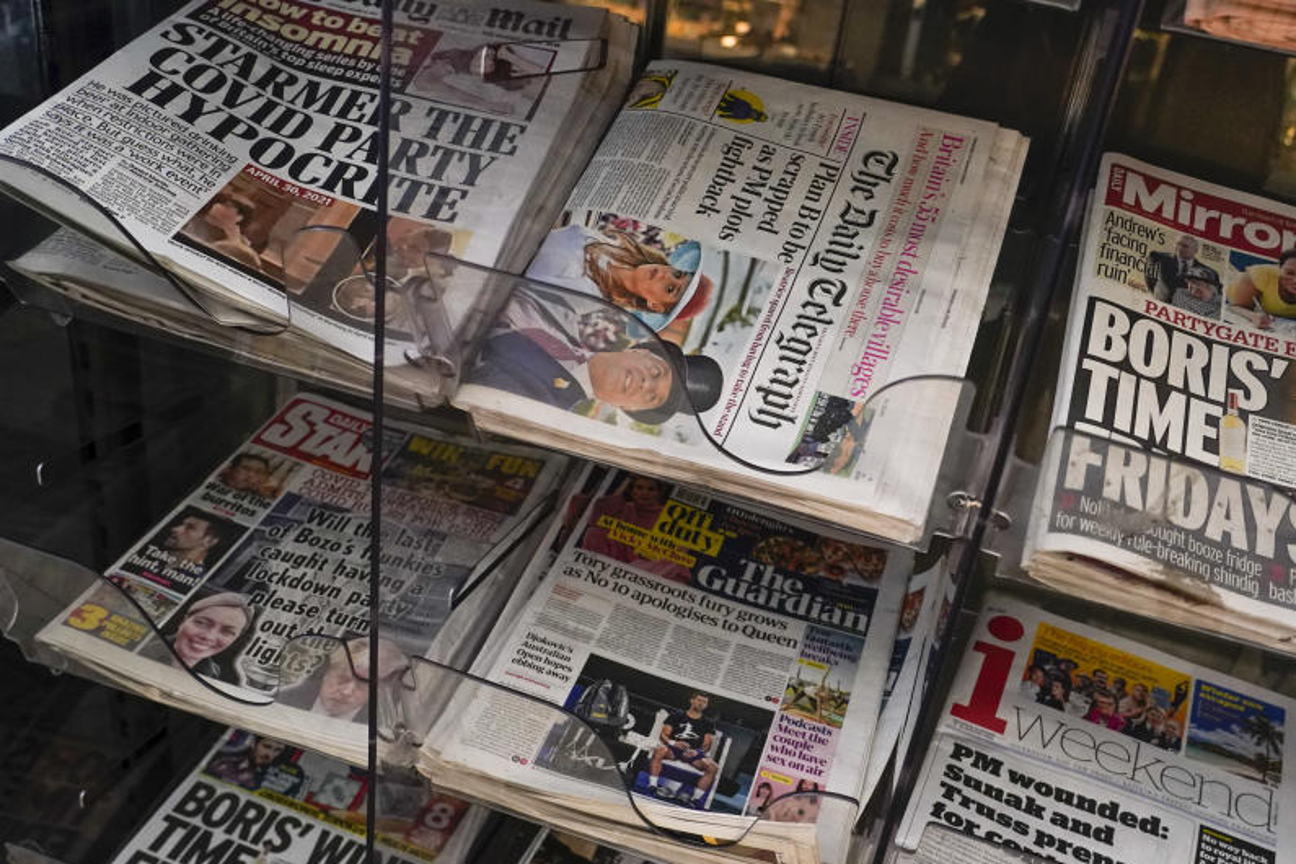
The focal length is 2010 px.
The breadth of the folded newspaper at (763,292) is about 1 foot.
Looking through the camera, the folded newspaper at (763,292) is about 4 feet away.
